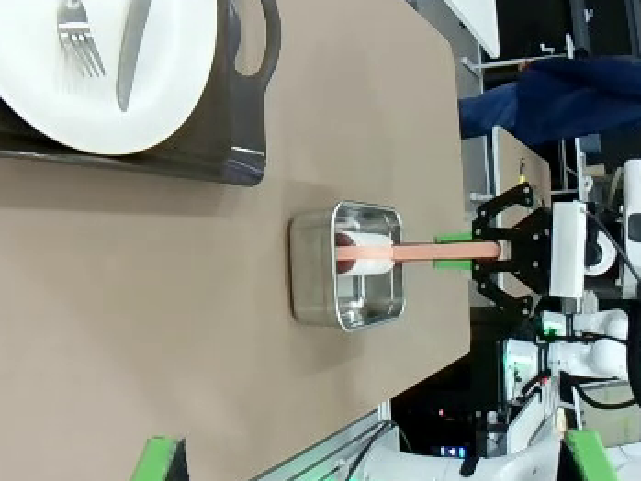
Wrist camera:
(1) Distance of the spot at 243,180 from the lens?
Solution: The spot at 243,180 sits about 545 millimeters away.
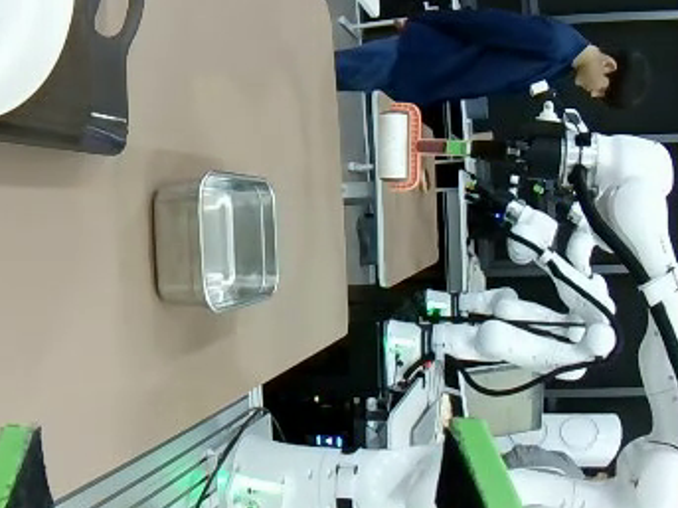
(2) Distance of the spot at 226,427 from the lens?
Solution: The spot at 226,427 sits about 1106 millimeters away.
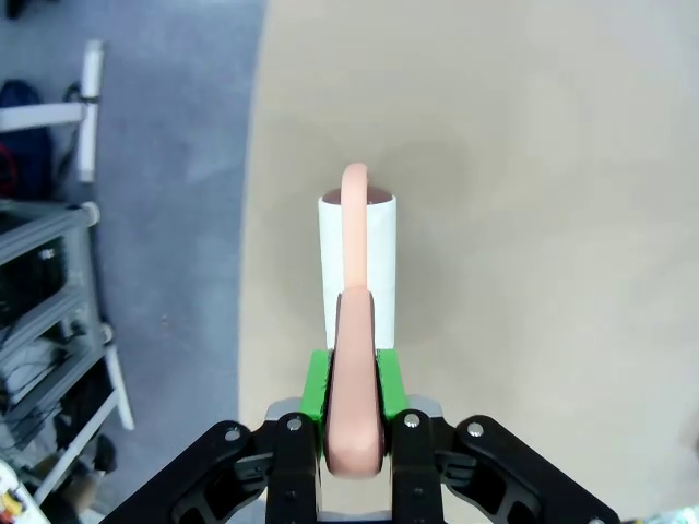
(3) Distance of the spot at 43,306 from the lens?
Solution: The spot at 43,306 sits about 999 millimeters away.
